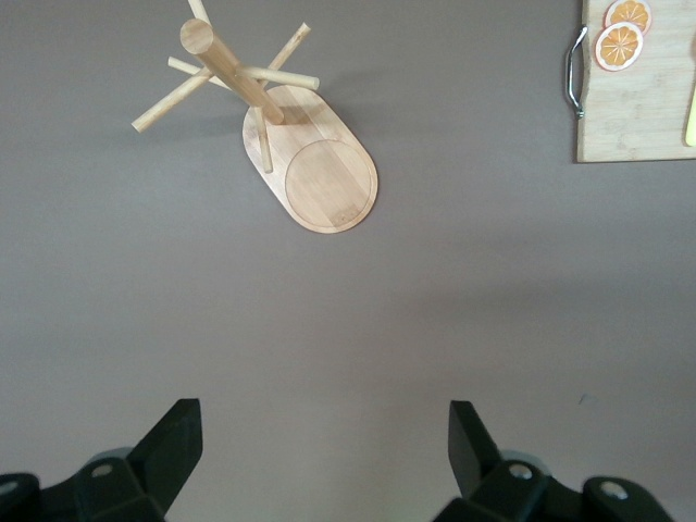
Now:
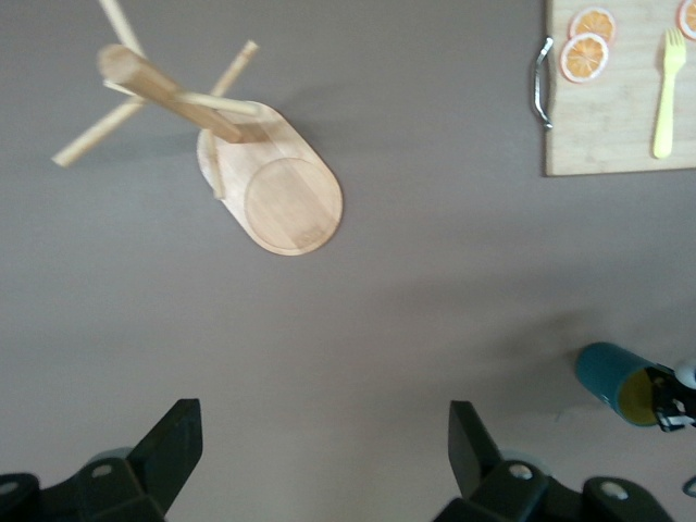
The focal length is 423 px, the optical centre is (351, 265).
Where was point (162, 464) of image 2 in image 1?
on the gripper
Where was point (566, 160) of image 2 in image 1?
[597, 146]
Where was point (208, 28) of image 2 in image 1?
[256, 16]
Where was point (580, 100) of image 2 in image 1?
[613, 88]
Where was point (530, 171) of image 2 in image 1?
[560, 157]
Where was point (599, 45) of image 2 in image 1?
[634, 33]
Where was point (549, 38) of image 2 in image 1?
[585, 27]
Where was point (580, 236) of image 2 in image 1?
[608, 222]
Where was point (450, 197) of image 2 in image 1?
[482, 181]
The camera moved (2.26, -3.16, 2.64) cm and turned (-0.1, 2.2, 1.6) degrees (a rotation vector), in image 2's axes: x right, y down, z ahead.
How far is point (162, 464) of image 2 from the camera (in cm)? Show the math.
In image 1: it moves with the camera, so can't triangulate
Estimated depth ≈ 12.1 cm
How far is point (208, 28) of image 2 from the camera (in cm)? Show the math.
In image 1: (256, 16)
Lens distortion: small
Without the rotation = (256, 16) rotated by (0.1, -2.2, -1.6) degrees = (232, 16)
Parallax in x = 232 - 208 = 24 px
Pixels from centre = 232 - 351 = -119 px
Depth = (focal length × move right - pixels from centre × move ahead) / parallax = (423 × 2.26 - (-119) × 2.64) / 24 = (955.98 - (-314.16)) / 24 = 1270.14 / 24 = 52.9 cm
